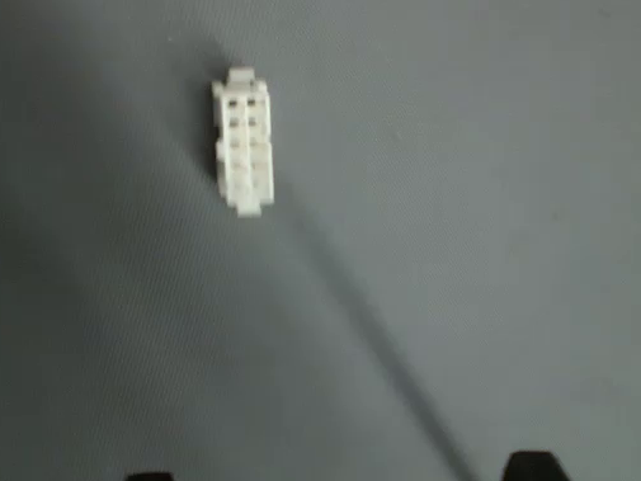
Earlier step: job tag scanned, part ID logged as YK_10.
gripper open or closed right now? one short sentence The gripper looks open, with its two dark tips well apart.
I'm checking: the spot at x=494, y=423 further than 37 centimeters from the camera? Nope.
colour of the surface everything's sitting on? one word grey
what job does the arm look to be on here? probably picking up a small part
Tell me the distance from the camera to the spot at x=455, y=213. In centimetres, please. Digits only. 19.9
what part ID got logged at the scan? part ID YK_10
